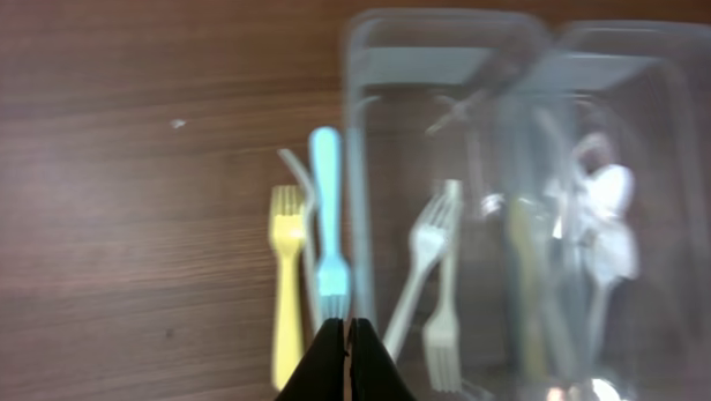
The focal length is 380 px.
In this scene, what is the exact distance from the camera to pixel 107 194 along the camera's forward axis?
0.953ft

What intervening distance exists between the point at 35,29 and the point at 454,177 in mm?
365

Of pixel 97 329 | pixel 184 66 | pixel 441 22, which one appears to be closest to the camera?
pixel 441 22

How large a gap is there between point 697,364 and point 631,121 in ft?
0.765

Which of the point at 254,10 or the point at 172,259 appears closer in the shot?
the point at 172,259

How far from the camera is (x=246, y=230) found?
0.992ft

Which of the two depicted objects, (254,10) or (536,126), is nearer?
(254,10)

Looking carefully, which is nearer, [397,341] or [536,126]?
[397,341]

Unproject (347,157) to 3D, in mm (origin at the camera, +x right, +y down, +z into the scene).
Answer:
(-6, -36, 321)

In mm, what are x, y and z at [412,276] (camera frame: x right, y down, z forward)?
(48, 64, 317)

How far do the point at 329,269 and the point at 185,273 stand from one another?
11.4 centimetres

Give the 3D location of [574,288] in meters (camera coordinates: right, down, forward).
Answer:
(0.197, 0.079, 0.336)

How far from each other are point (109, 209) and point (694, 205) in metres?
0.527

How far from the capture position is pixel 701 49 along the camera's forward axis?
1.259 ft

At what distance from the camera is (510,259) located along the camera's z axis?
330 millimetres

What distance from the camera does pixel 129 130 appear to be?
0.979 ft

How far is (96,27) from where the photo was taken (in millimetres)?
303

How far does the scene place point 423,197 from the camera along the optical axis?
325 mm

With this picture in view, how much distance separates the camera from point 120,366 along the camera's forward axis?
0.278 meters

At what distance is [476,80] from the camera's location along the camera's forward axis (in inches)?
13.22

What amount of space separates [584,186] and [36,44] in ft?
1.584

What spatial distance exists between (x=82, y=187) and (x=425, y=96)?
0.292 meters

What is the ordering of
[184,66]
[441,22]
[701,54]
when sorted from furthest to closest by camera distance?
[701,54]
[184,66]
[441,22]
